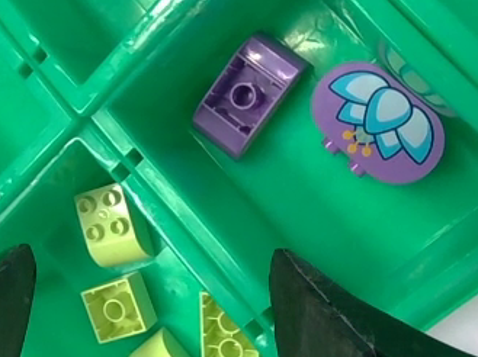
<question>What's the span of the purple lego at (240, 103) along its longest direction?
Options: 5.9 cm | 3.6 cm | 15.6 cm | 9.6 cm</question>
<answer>5.9 cm</answer>
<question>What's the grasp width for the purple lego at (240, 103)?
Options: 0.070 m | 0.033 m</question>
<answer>0.033 m</answer>
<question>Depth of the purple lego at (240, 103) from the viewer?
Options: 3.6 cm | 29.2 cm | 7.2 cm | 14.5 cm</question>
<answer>29.2 cm</answer>
